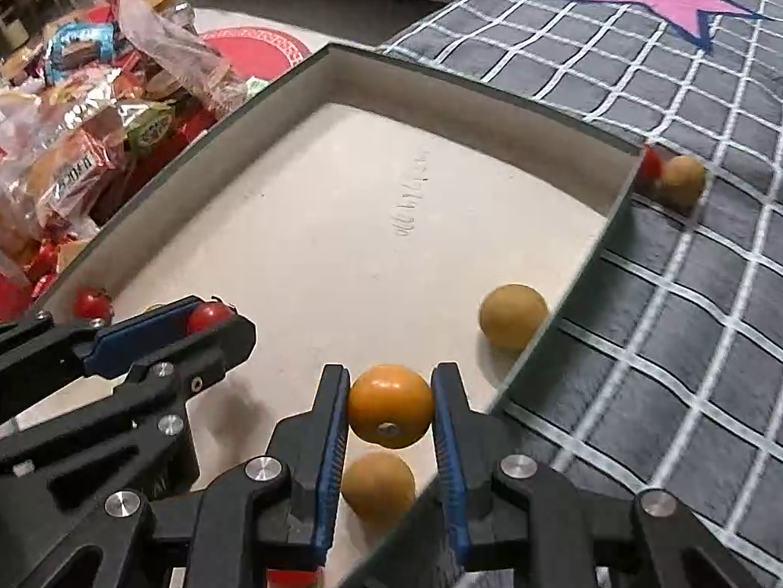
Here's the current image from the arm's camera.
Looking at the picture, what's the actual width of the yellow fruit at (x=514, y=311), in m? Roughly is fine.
0.02
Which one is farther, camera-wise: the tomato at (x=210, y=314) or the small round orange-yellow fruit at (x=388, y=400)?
tomato
